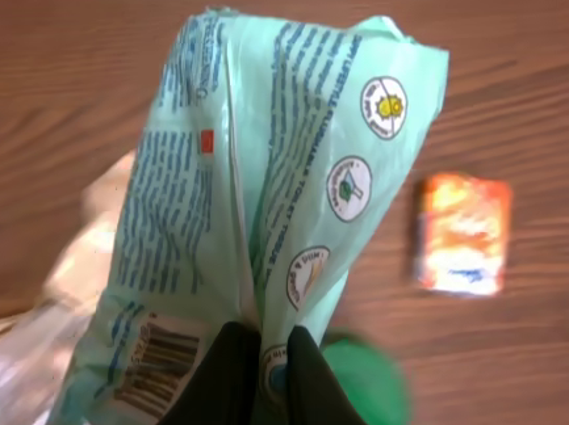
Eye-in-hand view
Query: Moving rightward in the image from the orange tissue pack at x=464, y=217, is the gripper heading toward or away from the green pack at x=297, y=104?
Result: Away from.
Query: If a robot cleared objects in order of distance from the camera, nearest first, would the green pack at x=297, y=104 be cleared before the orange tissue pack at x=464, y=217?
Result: Yes.
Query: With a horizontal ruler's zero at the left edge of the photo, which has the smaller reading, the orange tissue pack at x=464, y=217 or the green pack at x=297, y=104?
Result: The green pack.
